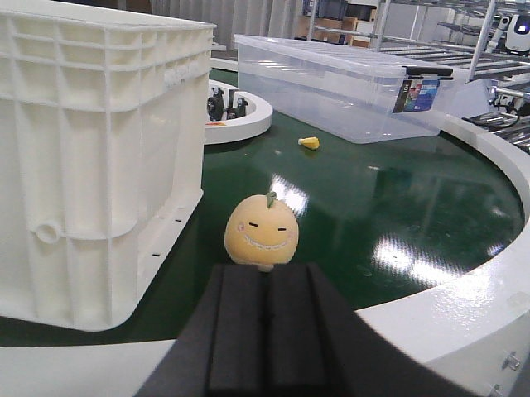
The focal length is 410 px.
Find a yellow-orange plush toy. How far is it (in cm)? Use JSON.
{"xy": [262, 227], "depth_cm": 38.2}
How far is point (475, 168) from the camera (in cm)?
83.5
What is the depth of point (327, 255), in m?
0.467
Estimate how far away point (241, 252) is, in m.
0.387
